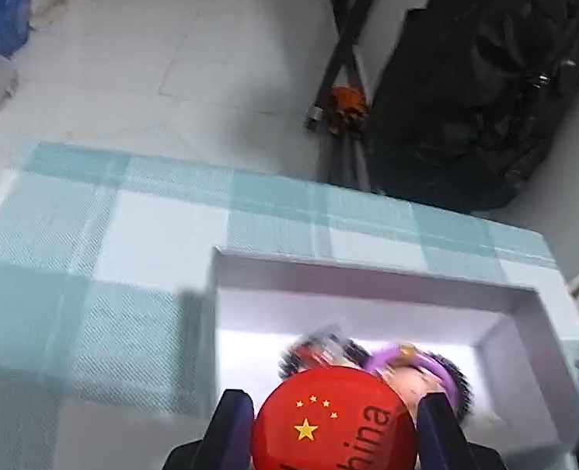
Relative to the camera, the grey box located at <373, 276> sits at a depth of 22.8 centimeters.
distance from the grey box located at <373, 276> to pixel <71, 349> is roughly 15.4 centimeters
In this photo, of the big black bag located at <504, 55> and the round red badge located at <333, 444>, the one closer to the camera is the round red badge.
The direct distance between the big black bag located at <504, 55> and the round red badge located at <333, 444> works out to 44.3 centimeters.
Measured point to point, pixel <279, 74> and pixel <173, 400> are 130.3 centimeters apart.
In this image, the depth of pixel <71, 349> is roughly 21.5 centimeters.
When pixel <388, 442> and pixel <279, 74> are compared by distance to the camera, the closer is pixel <388, 442>.
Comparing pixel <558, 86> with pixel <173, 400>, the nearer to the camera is pixel <173, 400>.
